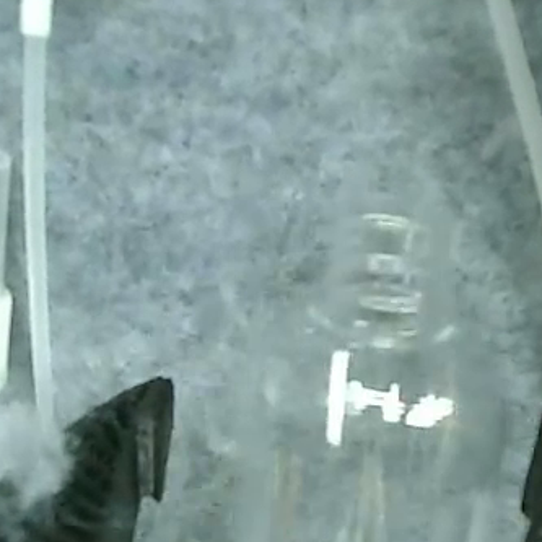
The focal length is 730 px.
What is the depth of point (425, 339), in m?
0.135
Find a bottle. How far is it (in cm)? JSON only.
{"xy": [371, 435], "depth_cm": 13.8}
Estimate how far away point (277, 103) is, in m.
0.122
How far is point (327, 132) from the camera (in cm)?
12.3
